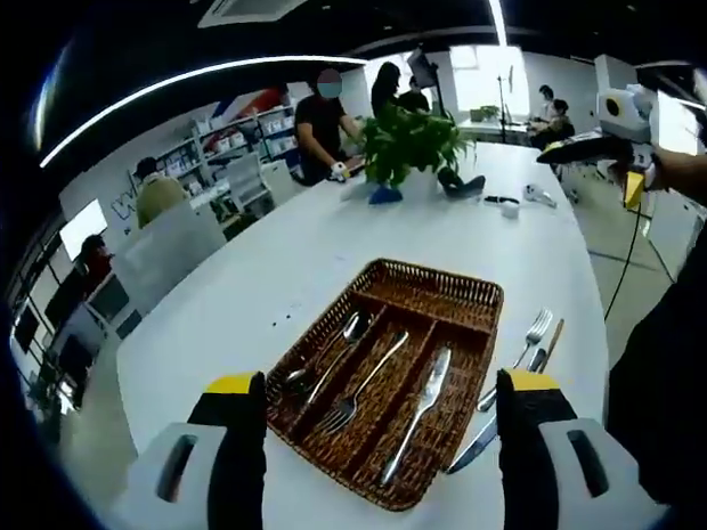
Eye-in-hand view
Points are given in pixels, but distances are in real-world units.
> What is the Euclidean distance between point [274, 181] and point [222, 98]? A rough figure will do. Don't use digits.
three hundred thirteen centimetres
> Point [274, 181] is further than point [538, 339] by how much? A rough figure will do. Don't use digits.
two hundred thirty-seven centimetres
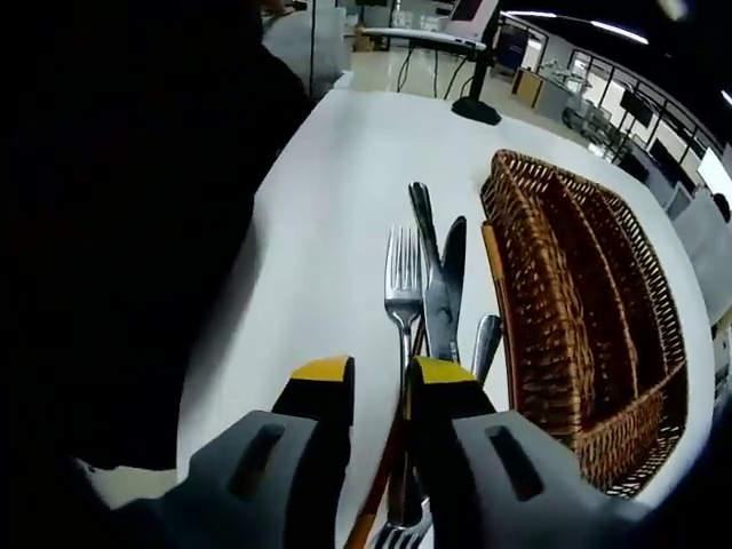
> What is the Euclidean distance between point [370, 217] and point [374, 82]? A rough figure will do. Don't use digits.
three hundred sixty-one centimetres
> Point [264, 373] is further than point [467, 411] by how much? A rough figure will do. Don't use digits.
six centimetres
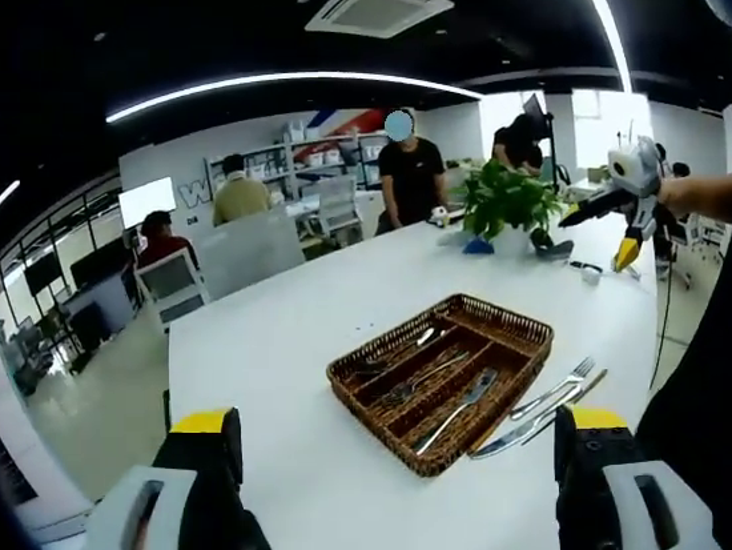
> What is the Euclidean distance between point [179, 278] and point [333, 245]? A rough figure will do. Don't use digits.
one hundred eighty-six centimetres
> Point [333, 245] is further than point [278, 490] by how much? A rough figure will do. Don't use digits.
two hundred ninety centimetres
